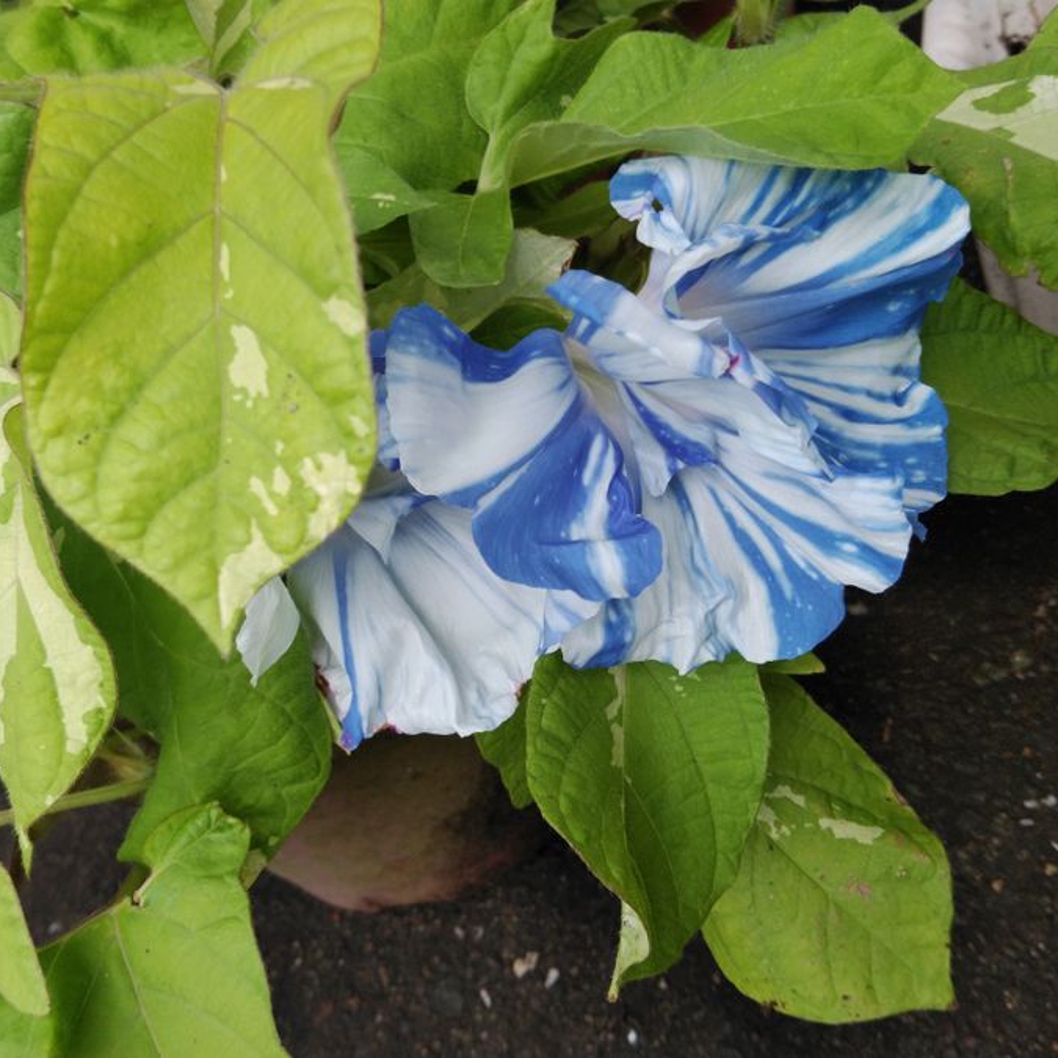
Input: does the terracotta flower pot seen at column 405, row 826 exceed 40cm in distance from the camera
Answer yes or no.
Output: yes
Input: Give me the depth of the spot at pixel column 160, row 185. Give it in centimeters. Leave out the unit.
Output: 28.7
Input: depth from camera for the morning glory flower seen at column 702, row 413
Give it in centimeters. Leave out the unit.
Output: 35.5
